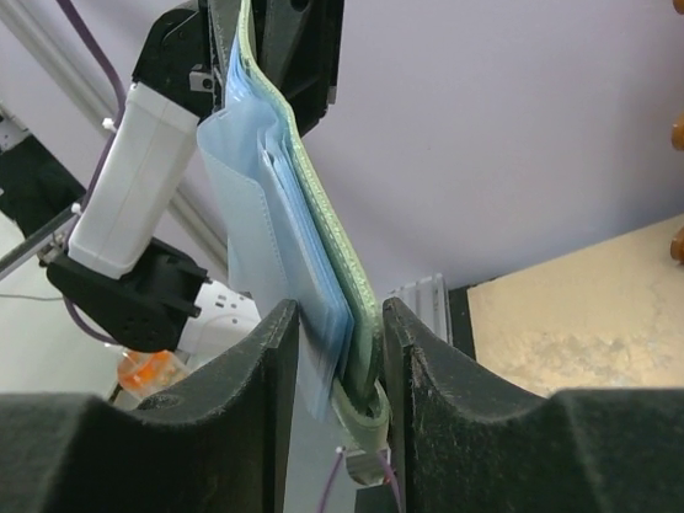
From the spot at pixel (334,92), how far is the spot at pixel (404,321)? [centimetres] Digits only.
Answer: 17.9
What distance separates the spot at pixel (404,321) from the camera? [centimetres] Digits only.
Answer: 11.9
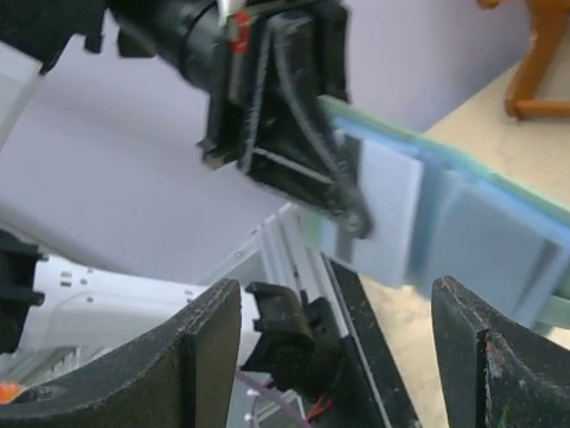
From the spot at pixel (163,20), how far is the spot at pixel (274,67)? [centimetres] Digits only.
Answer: 7.9
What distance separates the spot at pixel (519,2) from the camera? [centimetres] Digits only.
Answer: 68.5
